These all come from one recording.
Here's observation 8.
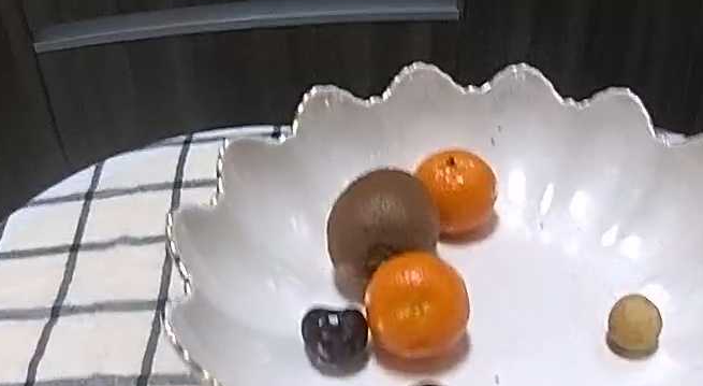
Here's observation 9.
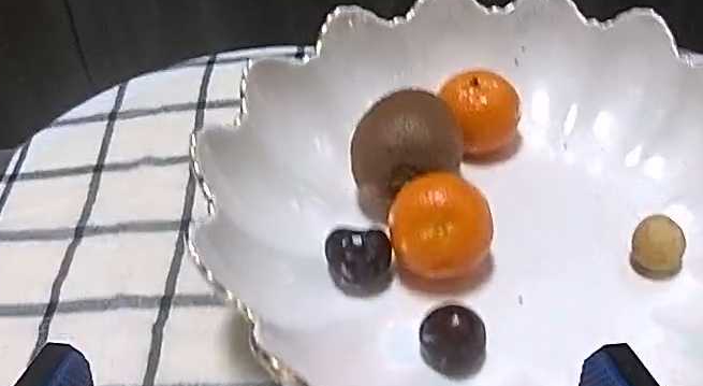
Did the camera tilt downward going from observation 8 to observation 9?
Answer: Yes.
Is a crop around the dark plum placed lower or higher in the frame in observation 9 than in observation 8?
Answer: Higher.
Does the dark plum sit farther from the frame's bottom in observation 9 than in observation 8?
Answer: Yes.
